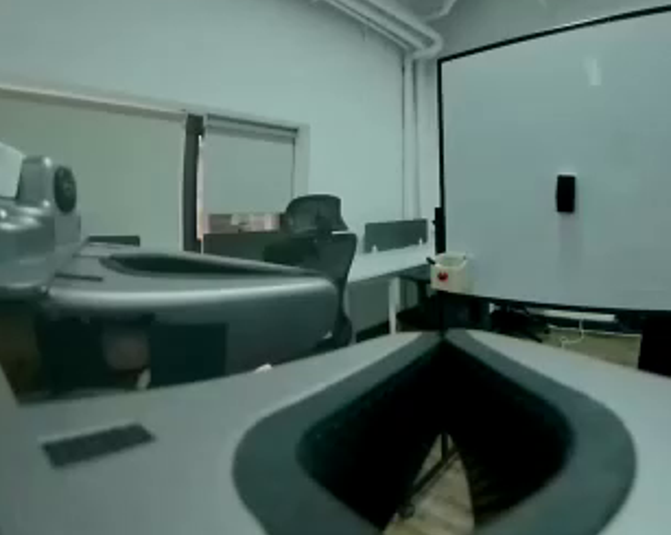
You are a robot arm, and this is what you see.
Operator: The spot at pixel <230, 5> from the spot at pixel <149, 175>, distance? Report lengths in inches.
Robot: 50.0 inches
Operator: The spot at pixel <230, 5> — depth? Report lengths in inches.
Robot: 74.0 inches
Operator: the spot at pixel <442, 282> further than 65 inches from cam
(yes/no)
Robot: no
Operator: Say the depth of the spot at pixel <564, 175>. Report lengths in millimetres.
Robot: 716 millimetres
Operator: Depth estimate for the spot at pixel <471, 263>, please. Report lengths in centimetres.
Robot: 101.4 centimetres
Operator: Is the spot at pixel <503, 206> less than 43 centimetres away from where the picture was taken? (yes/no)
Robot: no
